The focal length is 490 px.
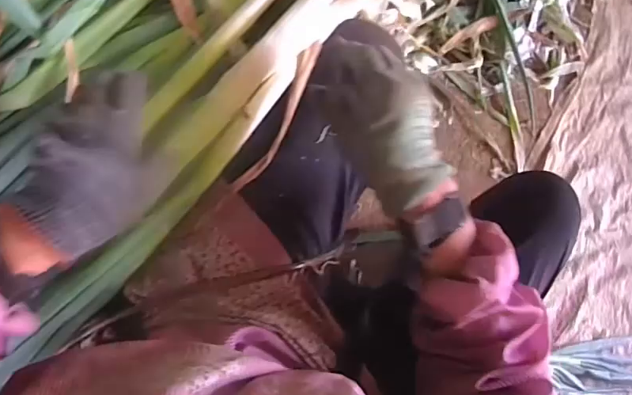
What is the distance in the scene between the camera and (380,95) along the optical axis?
0.361 meters

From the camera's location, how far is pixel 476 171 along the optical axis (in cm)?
104.7

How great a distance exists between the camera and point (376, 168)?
37.5 cm

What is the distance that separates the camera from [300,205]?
19.20 inches

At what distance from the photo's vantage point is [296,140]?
1.517 feet

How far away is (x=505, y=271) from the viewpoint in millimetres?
369

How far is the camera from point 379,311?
50.8cm

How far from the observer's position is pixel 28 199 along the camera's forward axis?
27.7 centimetres
